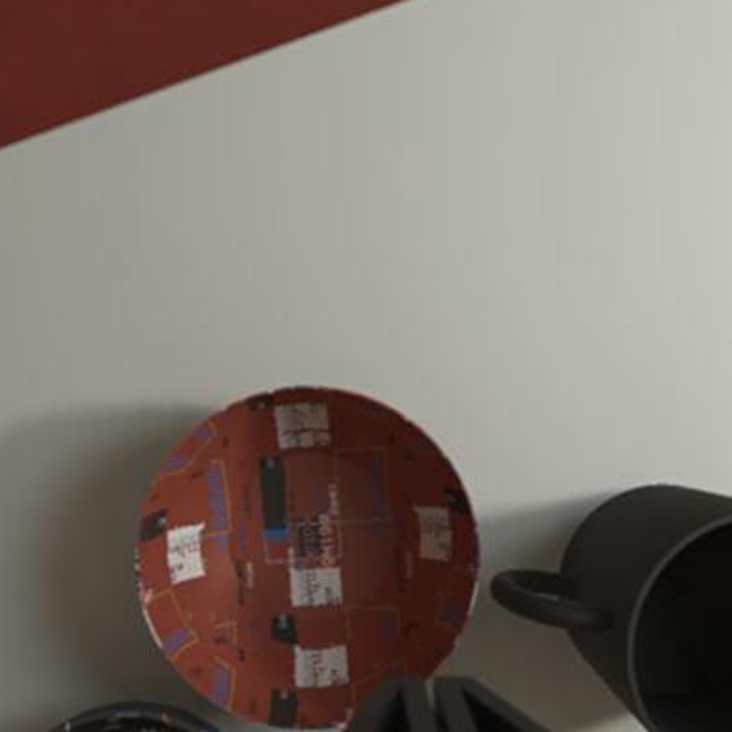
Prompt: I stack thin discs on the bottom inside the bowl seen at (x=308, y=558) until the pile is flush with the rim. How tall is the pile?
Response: roughly 6 centimetres

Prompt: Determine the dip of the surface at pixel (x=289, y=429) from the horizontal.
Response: roughly 48°

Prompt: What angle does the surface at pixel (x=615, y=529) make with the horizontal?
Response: roughly 89°

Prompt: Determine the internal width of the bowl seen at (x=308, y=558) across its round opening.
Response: roughly 13 centimetres

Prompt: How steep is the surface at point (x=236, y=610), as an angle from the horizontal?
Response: roughly 43°

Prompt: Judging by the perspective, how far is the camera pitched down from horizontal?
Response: roughly 88°

